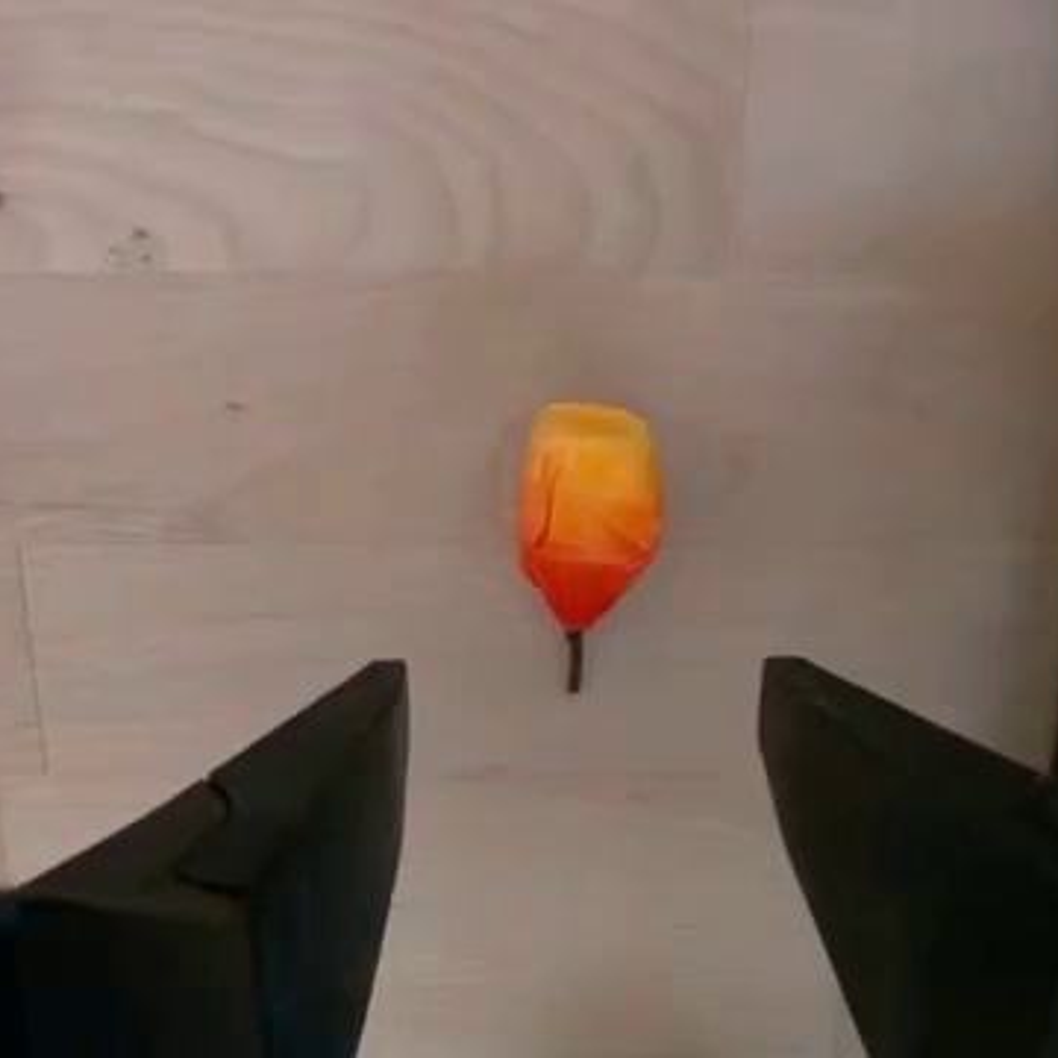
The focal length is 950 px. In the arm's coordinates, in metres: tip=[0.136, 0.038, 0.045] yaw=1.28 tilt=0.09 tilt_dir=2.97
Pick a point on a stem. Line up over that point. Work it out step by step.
Stem: pixel (574, 665)
Spot straight below the gripper: (560, 582)
Gap right in the picture ≈ 0.003 m
Gap up in the picture ≈ -0.022 m
Picture right, in the arm's axes = (cos(yaw), sin(yaw)) = (cos(1.28), sin(1.28)) = (0.287, 0.958)
Picture up, in the arm's axes = (-sin(yaw), cos(yaw)) = (-0.958, 0.287)
Move = gap right × picture right + gap up × picture up = 0.003 × (0.287, 0.958) + (-0.022) × (-0.958, 0.287) = (0.022, -0.003) m
New position = tip + move = (0.136, 0.038) + (0.022, -0.003) = (0.158, 0.035) m
Distance to move = √(0.022² + (-0.003)²) = 0.022 m
Lined up before moving (within 0.02 m)? 0.022 ≥ 0.02, so no
